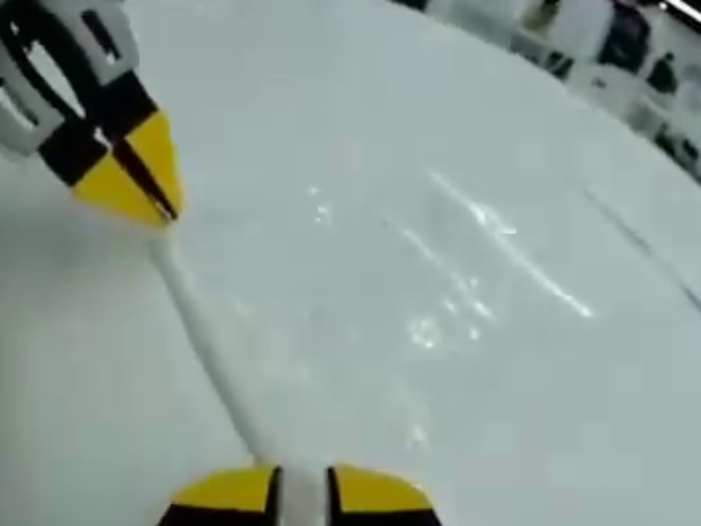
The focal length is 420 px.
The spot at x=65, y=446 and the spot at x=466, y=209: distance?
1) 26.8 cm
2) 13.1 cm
1) 26.8 cm

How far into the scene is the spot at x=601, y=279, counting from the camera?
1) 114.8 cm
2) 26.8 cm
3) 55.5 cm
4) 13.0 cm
2) 26.8 cm

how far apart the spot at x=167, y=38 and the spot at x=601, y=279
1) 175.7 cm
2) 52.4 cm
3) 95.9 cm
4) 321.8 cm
2) 52.4 cm

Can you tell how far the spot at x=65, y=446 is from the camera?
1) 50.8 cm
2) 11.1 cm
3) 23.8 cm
2) 11.1 cm

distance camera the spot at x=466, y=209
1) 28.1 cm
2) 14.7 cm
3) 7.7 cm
1) 28.1 cm

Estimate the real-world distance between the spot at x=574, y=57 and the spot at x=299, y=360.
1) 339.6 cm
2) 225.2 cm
2) 225.2 cm

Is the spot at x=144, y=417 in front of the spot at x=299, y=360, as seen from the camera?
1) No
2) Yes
2) Yes

